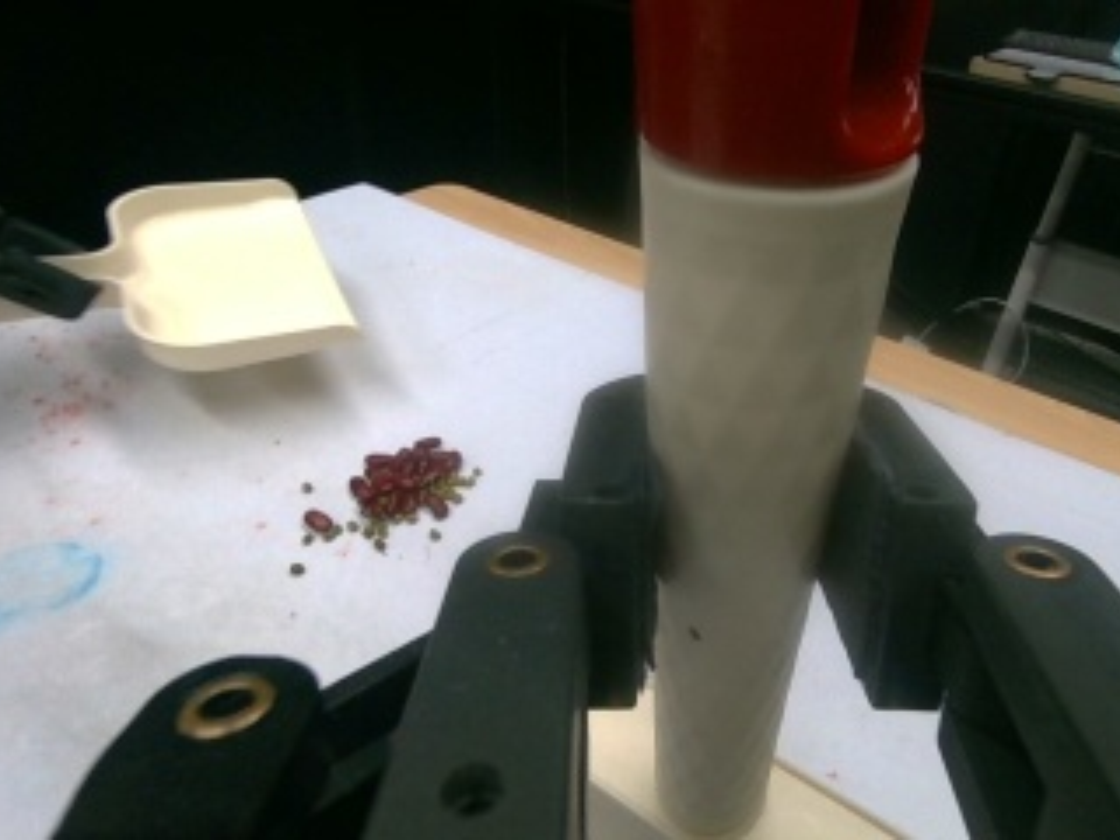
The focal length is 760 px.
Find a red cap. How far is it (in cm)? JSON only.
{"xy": [778, 78], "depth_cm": 5.5}
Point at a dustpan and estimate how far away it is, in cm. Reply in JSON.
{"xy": [211, 271], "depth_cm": 44.2}
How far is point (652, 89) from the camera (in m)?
0.060
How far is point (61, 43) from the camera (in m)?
0.930
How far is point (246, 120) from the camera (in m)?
1.161
